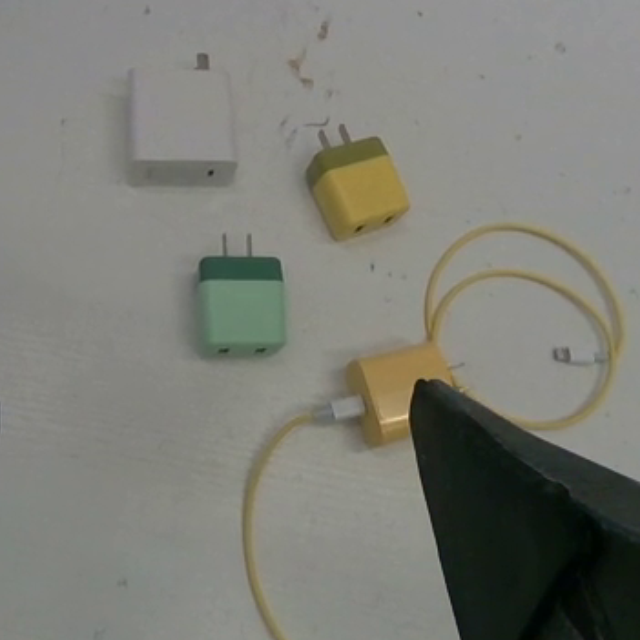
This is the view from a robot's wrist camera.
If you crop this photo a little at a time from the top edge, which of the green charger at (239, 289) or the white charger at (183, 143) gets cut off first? The white charger
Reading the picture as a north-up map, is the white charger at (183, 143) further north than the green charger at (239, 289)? Yes
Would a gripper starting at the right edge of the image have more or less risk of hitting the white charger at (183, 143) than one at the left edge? Less
